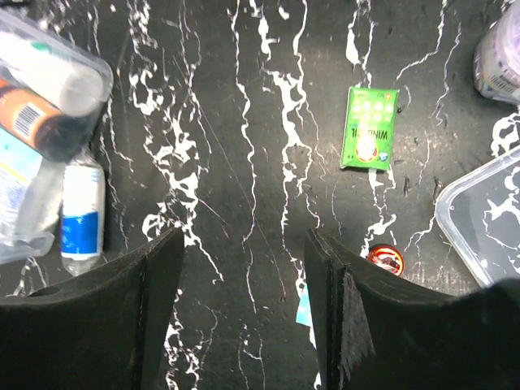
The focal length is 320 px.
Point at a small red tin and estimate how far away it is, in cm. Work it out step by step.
Pixel: (384, 259)
Edges: (370, 248), (404, 265)
Apparent size = sqrt((404 - 370)^2 + (265 - 248)^2) = 38 px
Physical size: about 2.7 cm
Depth = focal length * physical size / apparent size = 320 * 2.7 / 38 = 22.7 cm
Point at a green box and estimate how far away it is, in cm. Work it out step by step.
Pixel: (370, 127)
Edges: (364, 168), (373, 88)
Apparent size = sqrt((373 - 364)^2 + (168 - 88)^2) = 81 px
Physical size: about 5.6 cm
Depth = focal length * physical size / apparent size = 320 * 5.6 / 81 = 22.1 cm
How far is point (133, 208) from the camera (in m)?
0.297
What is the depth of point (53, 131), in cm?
27.2
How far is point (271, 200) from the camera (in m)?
0.264
